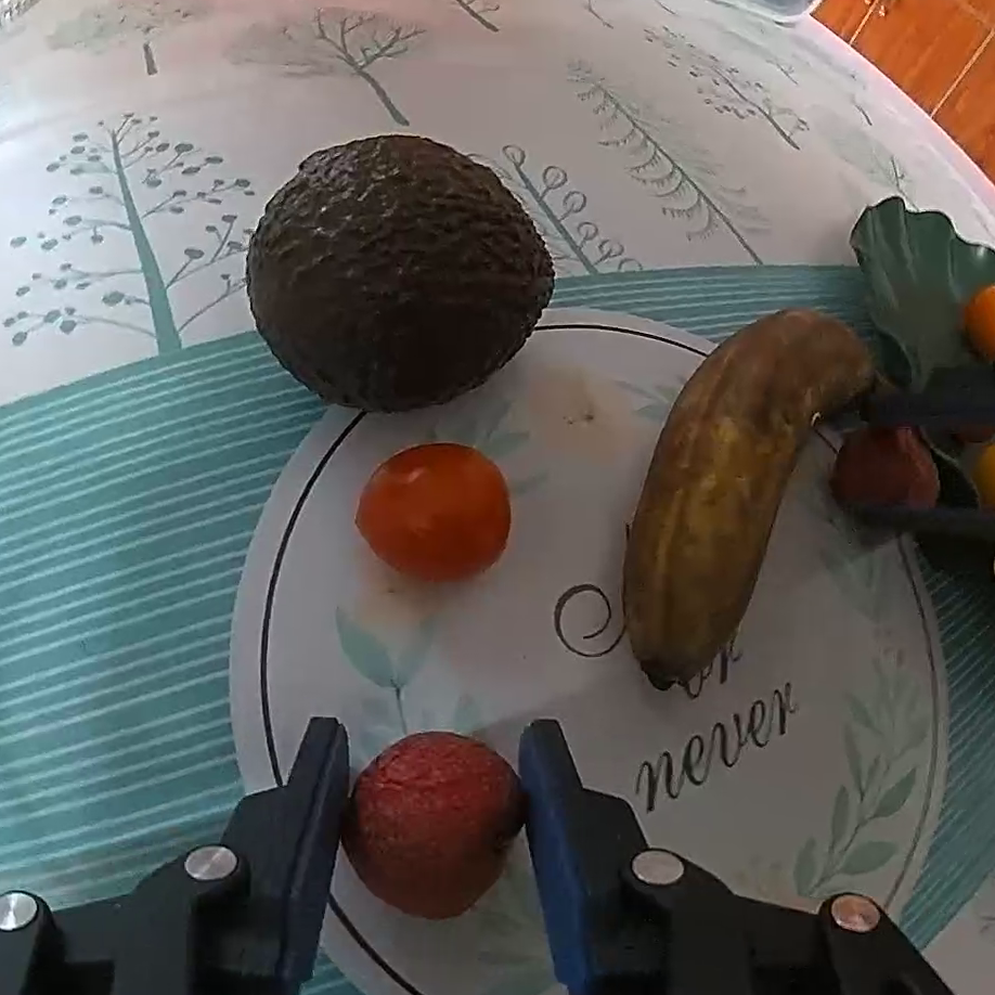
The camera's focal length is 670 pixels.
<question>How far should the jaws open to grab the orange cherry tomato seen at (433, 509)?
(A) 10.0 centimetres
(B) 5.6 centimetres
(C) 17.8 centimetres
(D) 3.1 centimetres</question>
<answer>(D) 3.1 centimetres</answer>
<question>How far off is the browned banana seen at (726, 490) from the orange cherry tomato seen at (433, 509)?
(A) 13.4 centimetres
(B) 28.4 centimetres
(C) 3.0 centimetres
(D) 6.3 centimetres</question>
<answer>(D) 6.3 centimetres</answer>
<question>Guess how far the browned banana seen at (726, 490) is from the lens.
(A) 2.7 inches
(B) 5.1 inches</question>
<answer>(B) 5.1 inches</answer>
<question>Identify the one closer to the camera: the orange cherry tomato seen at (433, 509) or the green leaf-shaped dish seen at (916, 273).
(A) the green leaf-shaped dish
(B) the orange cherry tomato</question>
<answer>(B) the orange cherry tomato</answer>
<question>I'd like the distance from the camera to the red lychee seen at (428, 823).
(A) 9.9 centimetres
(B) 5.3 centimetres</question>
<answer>(A) 9.9 centimetres</answer>
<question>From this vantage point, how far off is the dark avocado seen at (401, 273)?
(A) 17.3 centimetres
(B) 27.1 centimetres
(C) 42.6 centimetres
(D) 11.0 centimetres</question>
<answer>(D) 11.0 centimetres</answer>
